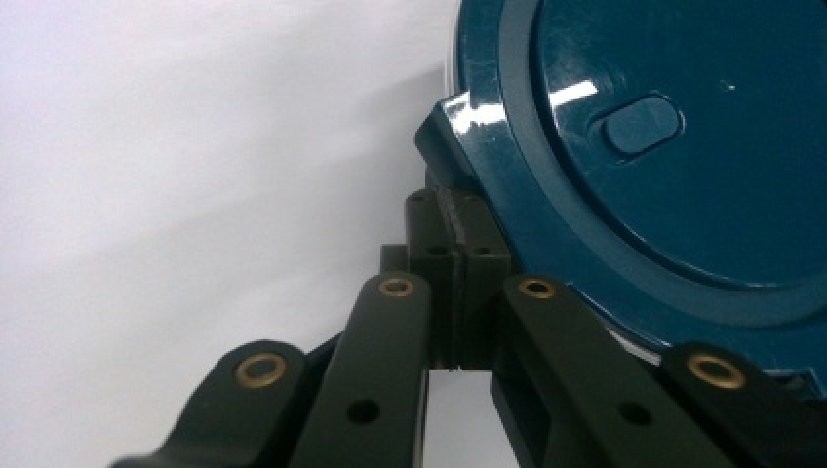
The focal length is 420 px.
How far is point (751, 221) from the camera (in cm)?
10.5
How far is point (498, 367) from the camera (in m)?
0.081
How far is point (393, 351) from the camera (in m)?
0.062
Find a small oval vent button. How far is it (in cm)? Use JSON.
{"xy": [640, 123], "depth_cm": 10.3}
